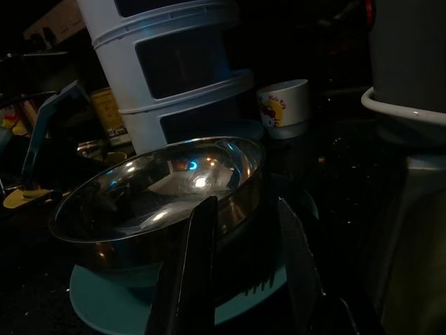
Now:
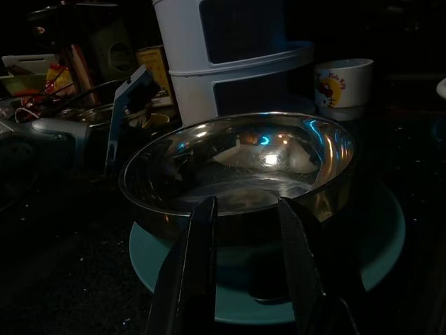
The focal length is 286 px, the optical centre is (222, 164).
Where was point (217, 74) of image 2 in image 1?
[162, 108]
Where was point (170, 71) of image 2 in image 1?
[119, 110]
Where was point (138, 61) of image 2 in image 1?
[93, 103]
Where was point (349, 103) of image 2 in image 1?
[291, 120]
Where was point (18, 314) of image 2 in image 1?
out of view
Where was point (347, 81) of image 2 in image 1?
[286, 101]
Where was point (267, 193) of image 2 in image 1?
hidden
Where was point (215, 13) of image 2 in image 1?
[153, 53]
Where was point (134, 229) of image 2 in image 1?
[80, 271]
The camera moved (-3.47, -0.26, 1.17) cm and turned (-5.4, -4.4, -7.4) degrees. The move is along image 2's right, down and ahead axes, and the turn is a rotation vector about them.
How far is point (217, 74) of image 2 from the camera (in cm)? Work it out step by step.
Match in image 1: (162, 108)
Lens distortion: small
Corrected for the turn = (162, 108) rotated by (5.4, 4.4, 7.4) degrees = (193, 74)
Shift in x = 193 - 217 = -24 px
Pixels from centre = 193 - 222 = -29 px
Depth = (focal length × move right - pixels from centre × move ahead) / shift = (286 × (-3.47) - (-29) × 1.17) / (-24) = (-992.42 - (-33.93)) / (-24) = -958.49 / (-24) = 39.9 cm
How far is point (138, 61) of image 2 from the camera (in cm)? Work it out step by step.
Match in image 1: (93, 103)
Lens distortion: small
Corrected for the turn = (93, 103) rotated by (5.4, 4.4, 7.4) degrees = (126, 62)
Shift in x = 126 - 138 = -12 px
Pixels from centre = 126 - 222 = -96 px
Depth = (focal length × move right - pixels from centre × move ahead) / shift = (286 × (-3.47) - (-96) × 1.17) / (-12) = (-992.42 - (-112.32)) / (-12) = -880.1 / (-12) = 73.3 cm
